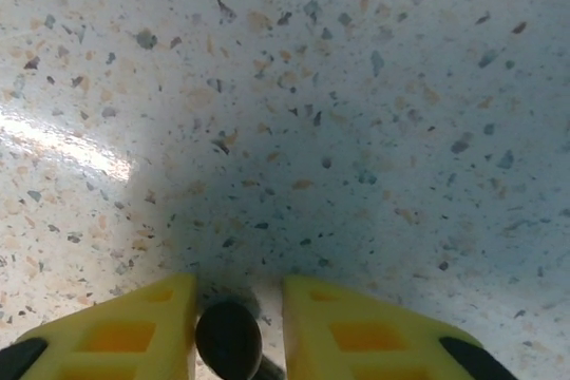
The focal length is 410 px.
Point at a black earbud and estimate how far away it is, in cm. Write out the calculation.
Location: (229, 341)
Opposite edges: (207, 364), (261, 342)
Apparent span = sqrt((261 - 207)^2 + (364 - 342)^2) = 58 px
Actual span ≈ 1.2 cm
Distance from the camera = focal length * actual span / apparent span = 410 * 1.2 / 58 = 8.5 cm
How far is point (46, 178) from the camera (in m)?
0.086
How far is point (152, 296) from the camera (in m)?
0.080
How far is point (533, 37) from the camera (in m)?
0.071
